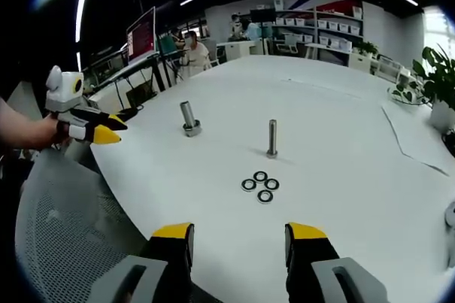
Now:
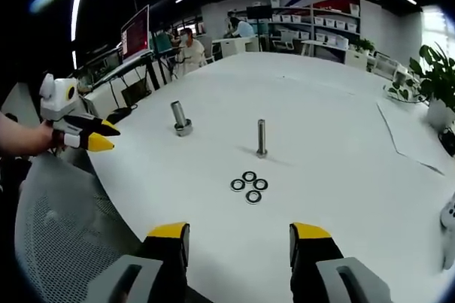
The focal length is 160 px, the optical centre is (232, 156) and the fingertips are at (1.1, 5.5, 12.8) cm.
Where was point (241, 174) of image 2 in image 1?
[252, 174]
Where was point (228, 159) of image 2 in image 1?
[237, 160]
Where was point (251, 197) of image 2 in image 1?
[262, 196]
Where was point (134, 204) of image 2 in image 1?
[141, 203]
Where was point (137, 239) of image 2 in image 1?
[143, 238]
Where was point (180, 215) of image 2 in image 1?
[186, 215]
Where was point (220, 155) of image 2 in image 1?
[230, 155]
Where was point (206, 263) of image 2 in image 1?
[210, 263]
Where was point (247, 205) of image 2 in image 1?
[258, 205]
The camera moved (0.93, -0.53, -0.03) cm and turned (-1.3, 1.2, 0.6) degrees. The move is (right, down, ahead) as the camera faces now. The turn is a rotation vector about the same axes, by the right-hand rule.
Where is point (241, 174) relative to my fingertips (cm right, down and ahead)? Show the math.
Match in image 1: (252, 174)
Lens distortion: small
Corrected for the turn = (252, 174) rotated by (1.3, -1.2, -0.6) degrees = (249, 170)
Shift in x = 249 - 241 = 8 px, too small to triangulate
Depth by eye ≈ 21.9 cm
Right of the camera ≈ 1.3 cm
Down from the camera ≈ 2.6 cm
From the fingertips = (right, down, depth) - fingertips = (1.3, 2.6, 21.9) - (1.1, 5.5, 12.8) = (0.2, -2.9, 9.1) cm
Between the fingers? no
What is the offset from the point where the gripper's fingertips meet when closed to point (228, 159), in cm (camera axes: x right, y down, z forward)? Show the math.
Match in image 1: (237, 160)
Lens distortion: small
Corrected for the turn = (237, 160) rotated by (1.3, -1.2, -0.6) degrees = (234, 156)
Shift in x = 234 - 228 = 6 px, too small to triangulate
Depth by eye ≈ 24.3 cm
Right of the camera ≈ -0.7 cm
Down from the camera ≈ 0.6 cm
From the fingertips = (right, down, depth) - fingertips = (-0.7, 0.6, 24.3) - (1.1, 5.5, 12.8) = (-1.8, -4.9, 11.5) cm
Between the fingers? no
